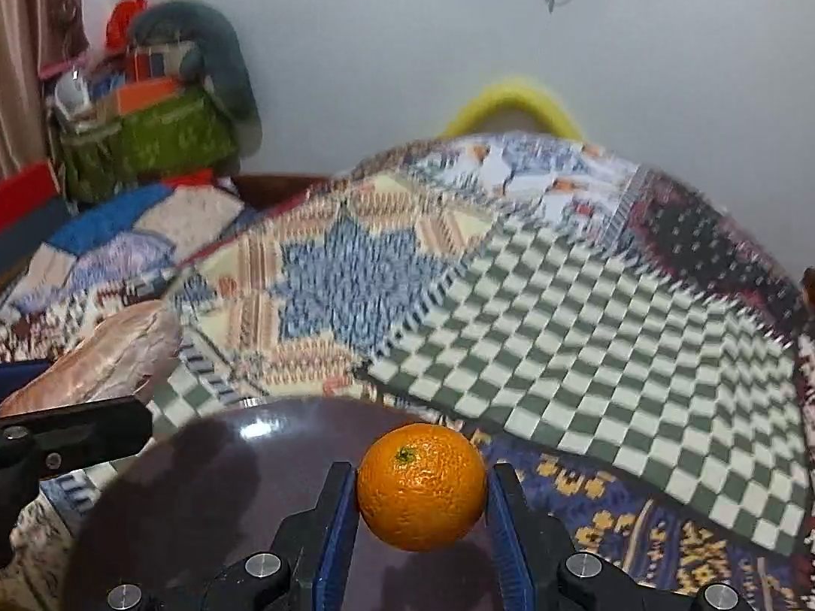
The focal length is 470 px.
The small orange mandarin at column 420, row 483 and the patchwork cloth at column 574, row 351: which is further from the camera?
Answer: patchwork cloth
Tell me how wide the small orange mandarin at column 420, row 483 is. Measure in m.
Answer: 0.031
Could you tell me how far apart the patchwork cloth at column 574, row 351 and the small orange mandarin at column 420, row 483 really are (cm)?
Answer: 19.2
